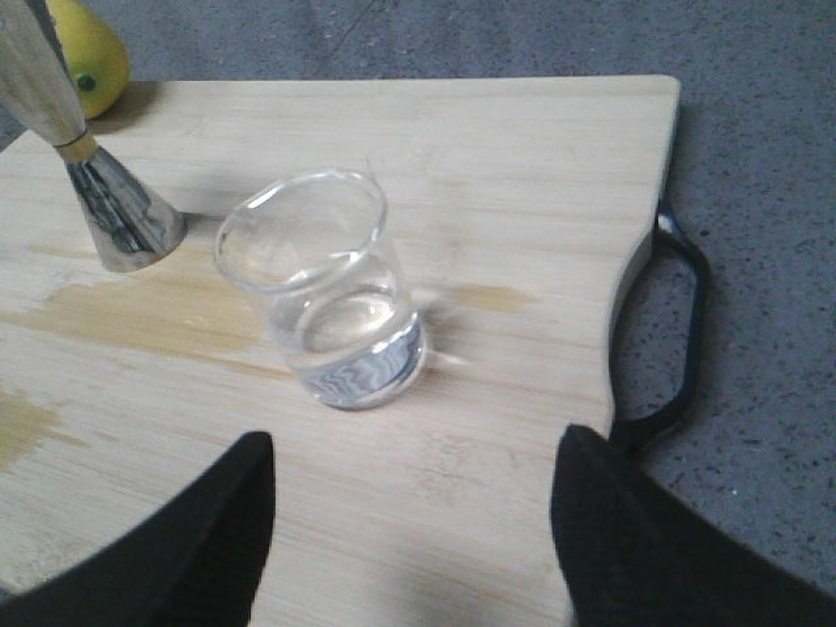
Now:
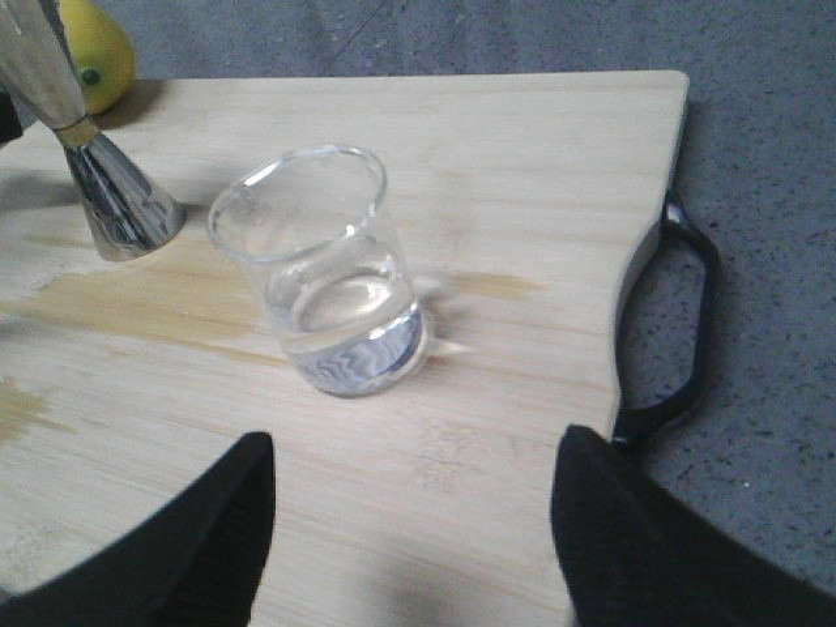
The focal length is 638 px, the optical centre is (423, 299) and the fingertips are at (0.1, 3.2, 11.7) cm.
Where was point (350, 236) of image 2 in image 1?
[354, 261]
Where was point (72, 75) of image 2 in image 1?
[71, 91]
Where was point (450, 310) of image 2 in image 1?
[448, 322]
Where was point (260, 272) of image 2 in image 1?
[265, 296]
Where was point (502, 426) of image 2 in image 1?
[501, 439]
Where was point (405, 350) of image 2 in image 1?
[406, 364]
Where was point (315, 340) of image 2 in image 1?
[319, 357]
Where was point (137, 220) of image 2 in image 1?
[140, 231]
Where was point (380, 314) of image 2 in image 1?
[383, 332]
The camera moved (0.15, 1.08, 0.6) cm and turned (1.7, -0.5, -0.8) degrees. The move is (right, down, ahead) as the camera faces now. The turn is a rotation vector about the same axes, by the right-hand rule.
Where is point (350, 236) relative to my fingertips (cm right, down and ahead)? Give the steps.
Match in image 1: (354, 261)
Lens distortion: small
Without the rotation = (354, 261) rotated by (-1.7, 0.5, 0.8) degrees = (360, 279)
Parallax in y = 279 − 236 = 43 px
Pixels from centre = 279 − 299 = -20 px
Depth = (focal length × move down − pixels from centre × move ahead) ÷ parallax = (638 × 1.08 − (-20) × 0.6) ÷ 43 = (689.04 − (-12)) ÷ 43 = 701.04 ÷ 43 = 16.3 cm
Right of the camera = (x − centre x) × depth ÷ focal length = (350 − 423) × 16.3 ÷ 638 = -1.9 cm
Down from the camera = (y − centre y) × depth ÷ focal length = (236 − 299) × 16.3 ÷ 638 = -1.6 cm
Offset = (right, down, depth) − fingertips = (-1.9, -1.6, 16.3) − (0.1, 3.2, 11.7) = (-2.0, -4.8, 4.6) cm
If I closed now, would that point be between the fingertips? no
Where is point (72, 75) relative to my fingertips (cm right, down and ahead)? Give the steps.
Match in image 1: (71, 91)
Lens distortion: small
Without the rotation = (71, 91) rotated by (-1.7, 0.5, 0.8) degrees = (84, 108)
Parallax in y = 108 − 75 = 33 px
Pixels from centre = 108 − 299 = -191 px
Depth = (focal length × move down − pixels from centre × move ahead) ÷ parallax = (638 × 1.08 − (-191) × 0.6) ÷ 33 = (689.04 − (-114.6)) ÷ 33 = 803.64 ÷ 33 = 24.4 cm
Right of the camera = (x − centre x) × depth ÷ focal length = (72 − 423) × 24.4 ÷ 638 = -13.4 cm
Down from the camera = (y − centre y) × depth ÷ focal length = (75 − 299) × 24.4 ÷ 638 = -8.6 cm
Offset = (right, down, depth) − fingertips = (-13.4, -8.6, 24.4) − (0.1, 3.2, 11.7) = (-13.5, -11.8, 12.7) cm
If I closed now, would that point be between the fingertips? no
